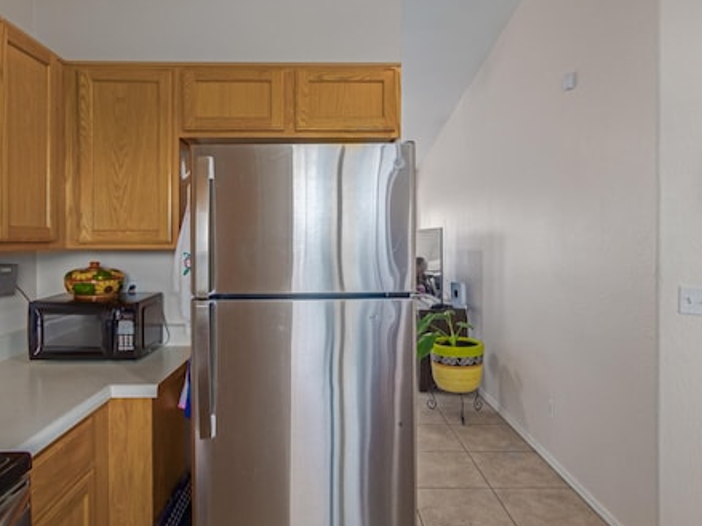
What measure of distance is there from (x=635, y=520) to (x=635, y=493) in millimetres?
124

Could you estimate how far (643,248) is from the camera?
2076 millimetres

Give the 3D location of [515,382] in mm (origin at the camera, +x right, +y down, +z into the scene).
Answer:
(1215, 886, 3482)

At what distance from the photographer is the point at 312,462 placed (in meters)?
1.60

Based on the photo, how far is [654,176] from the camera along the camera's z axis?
2002 mm

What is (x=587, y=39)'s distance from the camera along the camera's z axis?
246 cm

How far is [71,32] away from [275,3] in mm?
1001

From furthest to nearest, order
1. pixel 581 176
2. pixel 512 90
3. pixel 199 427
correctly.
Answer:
pixel 512 90 > pixel 581 176 > pixel 199 427

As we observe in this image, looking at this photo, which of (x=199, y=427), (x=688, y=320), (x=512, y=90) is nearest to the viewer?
(x=199, y=427)

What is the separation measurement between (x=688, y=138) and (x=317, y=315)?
5.56ft

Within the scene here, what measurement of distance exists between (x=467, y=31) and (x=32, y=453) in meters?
3.90

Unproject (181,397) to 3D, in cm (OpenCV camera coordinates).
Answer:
(-66, 52, 176)

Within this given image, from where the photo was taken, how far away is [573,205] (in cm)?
263

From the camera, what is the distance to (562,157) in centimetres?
273

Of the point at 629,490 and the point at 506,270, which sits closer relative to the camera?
the point at 629,490

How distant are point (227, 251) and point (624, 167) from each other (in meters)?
1.87

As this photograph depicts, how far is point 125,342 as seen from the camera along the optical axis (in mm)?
1849

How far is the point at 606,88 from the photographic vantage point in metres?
2.30

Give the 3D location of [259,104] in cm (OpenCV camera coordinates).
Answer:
(-42, -73, 206)

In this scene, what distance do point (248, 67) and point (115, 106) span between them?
0.63 metres

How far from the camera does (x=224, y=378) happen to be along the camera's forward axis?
5.10 feet
